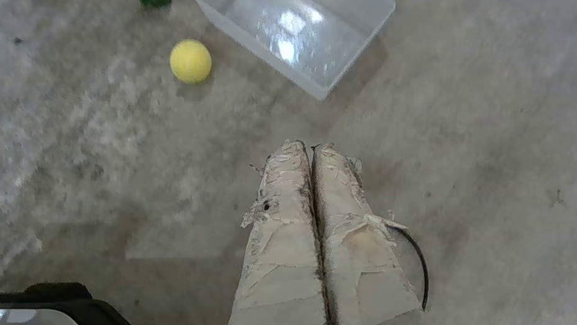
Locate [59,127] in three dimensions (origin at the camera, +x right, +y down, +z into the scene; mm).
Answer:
(-377, -58, 655)

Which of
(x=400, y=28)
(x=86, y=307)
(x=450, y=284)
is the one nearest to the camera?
(x=86, y=307)

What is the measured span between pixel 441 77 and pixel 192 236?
0.472 metres

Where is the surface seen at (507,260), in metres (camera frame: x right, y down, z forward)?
(0.327, 0.147, 0.606)

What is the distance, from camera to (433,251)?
60.9 centimetres

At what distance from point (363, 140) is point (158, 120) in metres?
0.332

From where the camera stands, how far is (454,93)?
0.662m

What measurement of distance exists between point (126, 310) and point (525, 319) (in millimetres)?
592

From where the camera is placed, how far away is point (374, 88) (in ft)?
2.179

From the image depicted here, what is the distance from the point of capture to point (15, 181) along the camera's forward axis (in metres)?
0.637

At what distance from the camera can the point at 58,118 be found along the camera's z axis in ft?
2.160

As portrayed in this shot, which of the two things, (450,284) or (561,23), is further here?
(561,23)

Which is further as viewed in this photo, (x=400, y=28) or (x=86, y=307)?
(x=400, y=28)

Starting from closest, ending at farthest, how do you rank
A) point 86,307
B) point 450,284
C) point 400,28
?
point 86,307, point 450,284, point 400,28

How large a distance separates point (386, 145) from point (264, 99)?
0.206 meters

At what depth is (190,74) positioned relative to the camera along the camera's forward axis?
627 mm

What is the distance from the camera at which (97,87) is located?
2.195 ft

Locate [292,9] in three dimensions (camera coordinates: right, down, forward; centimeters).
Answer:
(0.7, -25.8, 69.3)

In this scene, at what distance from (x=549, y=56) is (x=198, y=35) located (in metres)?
0.580

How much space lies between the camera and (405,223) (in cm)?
61.8

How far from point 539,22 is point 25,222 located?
89.8 centimetres

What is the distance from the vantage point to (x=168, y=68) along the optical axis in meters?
0.674
